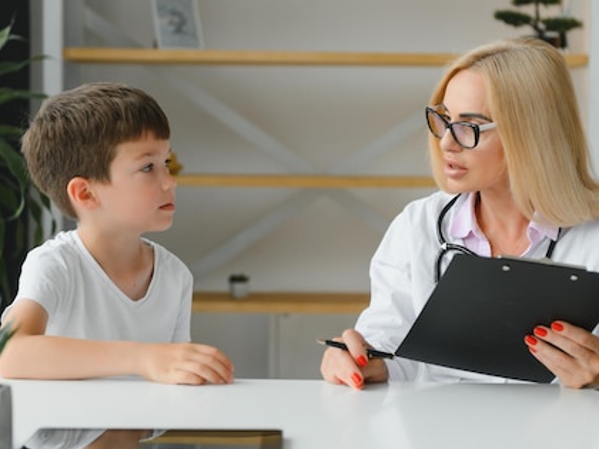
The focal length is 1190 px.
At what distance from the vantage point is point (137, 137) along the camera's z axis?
1951 millimetres

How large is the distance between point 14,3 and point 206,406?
2.50 meters

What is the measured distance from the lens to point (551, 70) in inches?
71.9

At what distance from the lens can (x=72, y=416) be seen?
1377 millimetres

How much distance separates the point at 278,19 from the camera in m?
3.88

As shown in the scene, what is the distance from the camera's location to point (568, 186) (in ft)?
6.01

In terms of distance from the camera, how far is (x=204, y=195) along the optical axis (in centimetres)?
394

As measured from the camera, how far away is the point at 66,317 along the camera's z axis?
6.17ft

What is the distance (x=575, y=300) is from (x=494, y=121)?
41 cm

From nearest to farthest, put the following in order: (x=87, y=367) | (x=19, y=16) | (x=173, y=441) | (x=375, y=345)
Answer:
(x=173, y=441)
(x=87, y=367)
(x=375, y=345)
(x=19, y=16)

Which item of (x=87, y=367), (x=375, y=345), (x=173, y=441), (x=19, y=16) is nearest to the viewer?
(x=173, y=441)

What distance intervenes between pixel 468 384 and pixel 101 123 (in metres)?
0.75

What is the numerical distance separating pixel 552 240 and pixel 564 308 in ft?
1.15

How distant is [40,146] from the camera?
6.55 ft

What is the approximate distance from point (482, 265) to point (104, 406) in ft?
1.60

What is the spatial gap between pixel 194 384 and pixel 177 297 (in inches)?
17.9

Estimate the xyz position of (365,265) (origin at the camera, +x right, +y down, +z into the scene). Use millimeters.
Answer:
(220, 137, 3958)

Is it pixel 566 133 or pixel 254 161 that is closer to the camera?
pixel 566 133

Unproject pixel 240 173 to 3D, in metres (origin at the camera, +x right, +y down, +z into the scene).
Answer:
(-0.19, -0.17, 3.93)

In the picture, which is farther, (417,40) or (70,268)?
(417,40)

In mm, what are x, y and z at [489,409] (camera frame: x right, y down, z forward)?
(230, 224, 1440)

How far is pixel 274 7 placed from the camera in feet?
12.7
